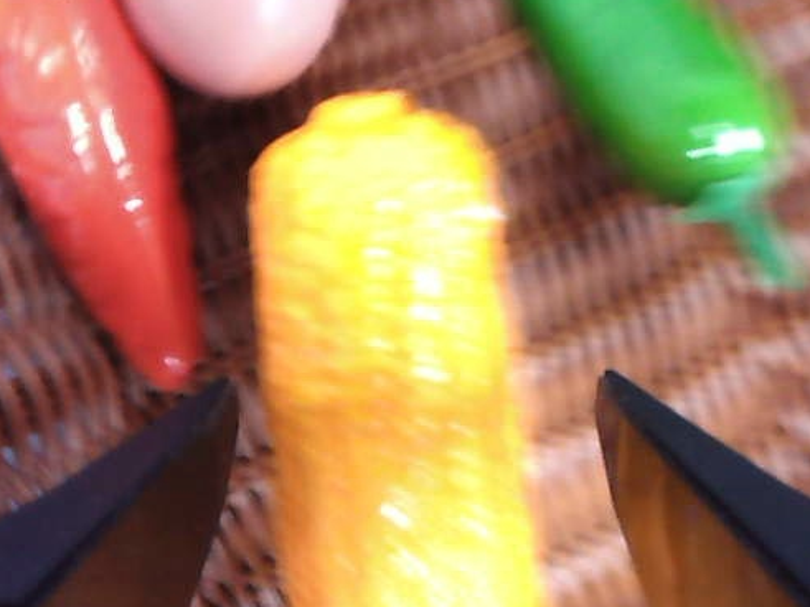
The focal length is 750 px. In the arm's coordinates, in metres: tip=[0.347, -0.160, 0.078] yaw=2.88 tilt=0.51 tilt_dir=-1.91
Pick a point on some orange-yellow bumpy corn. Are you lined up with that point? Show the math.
Orange-yellow bumpy corn: pixel (393, 365)
Where the gripper would land: (425, 395)
Gap right in the image ≈ -0.005 m
Gap up in the image ≈ 0.005 m
Image right, in the arm's axes = (cos(yaw), sin(yaw)) = (cos(2.88), sin(2.88)) = (-0.966, 0.259)
Image up, in the arm's axes = (-sin(yaw), cos(yaw)) = (-0.259, -0.966)
Move = gap right × image right + gap up × image up = -0.005 × (-0.966, 0.259) + 0.005 × (-0.259, -0.966) = (0.004, -0.006) m
Target = tip + move = (0.347, -0.160) + (0.004, -0.006) = (0.351, -0.166) m
Length of the move = √(0.004² + (-0.006)²) = 0.007 m
Lined up (within 0.02 m)? 0.007 < 0.02, so yes
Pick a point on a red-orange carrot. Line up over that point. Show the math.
Red-orange carrot: pixel (63, 66)
Where the gripper would land: (425, 395)
Gap right in the image ≈ -0.064 m
Gap up in the image ≈ 0.056 m
Image right, in the arm's axes = (cos(yaw), sin(yaw)) = (cos(2.88), sin(2.88)) = (-0.966, 0.259)
Image up, in the arm's axes = (-sin(yaw), cos(yaw)) = (-0.259, -0.966)
Move = gap right × image right + gap up × image up = -0.064 × (-0.966, 0.259) + 0.056 × (-0.259, -0.966) = (0.047, -0.071) m
Target = tip + move = (0.347, -0.160) + (0.047, -0.071) = (0.394, -0.231) m
Length of the move = √(0.047² + (-0.071)²) = 0.085 m
Lined up before moving (within 0.02 m)? 0.085 ≥ 0.02, so no
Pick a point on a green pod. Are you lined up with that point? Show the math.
Green pod: pixel (622, 35)
Where the gripper would land: (425, 395)
Gap right in the image ≈ 0.037 m
Gap up in the image ≈ 0.066 m
Image right, in the arm's axes = (cos(yaw), sin(yaw)) = (cos(2.88), sin(2.88)) = (-0.966, 0.259)
Image up, in the arm's axes = (-sin(yaw), cos(yaw)) = (-0.259, -0.966)
Move = gap right × image right + gap up × image up = 0.037 × (-0.966, 0.259) + 0.066 × (-0.259, -0.966) = (-0.053, -0.054) m
Target = tip + move = (0.347, -0.160) + (-0.053, -0.054) = (0.294, -0.214) m
Length of the move = √((-0.053)² + (-0.054)²) = 0.076 m
Lined up (within 0.02 m)? 0.076 ≥ 0.02, so no
